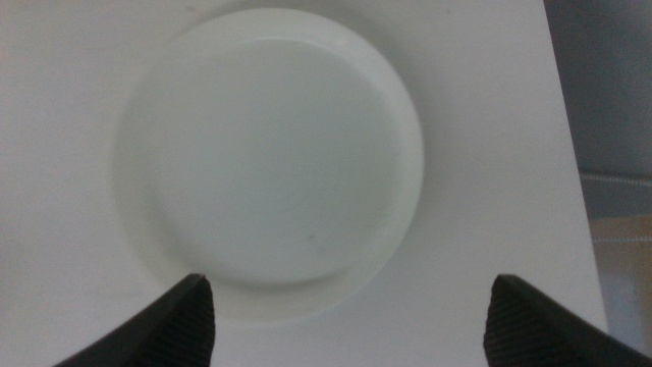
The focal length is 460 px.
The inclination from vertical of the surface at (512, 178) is 90 deg.
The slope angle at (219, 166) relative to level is 1 deg.
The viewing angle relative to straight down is 9 deg.
